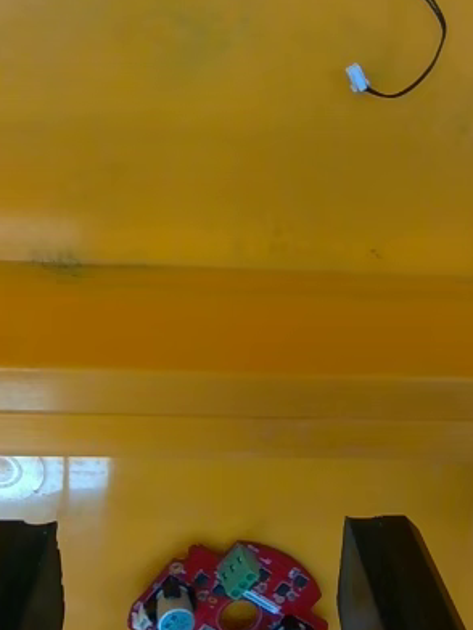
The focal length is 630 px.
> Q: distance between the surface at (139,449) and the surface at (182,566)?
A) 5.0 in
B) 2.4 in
A)
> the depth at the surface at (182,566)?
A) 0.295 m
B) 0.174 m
A)
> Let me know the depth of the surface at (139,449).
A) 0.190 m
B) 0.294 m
A)
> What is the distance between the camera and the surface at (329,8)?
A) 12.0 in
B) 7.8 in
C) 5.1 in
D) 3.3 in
B)
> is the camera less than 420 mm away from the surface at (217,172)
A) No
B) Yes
B)
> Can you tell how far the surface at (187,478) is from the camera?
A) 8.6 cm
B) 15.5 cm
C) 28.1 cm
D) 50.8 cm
C)
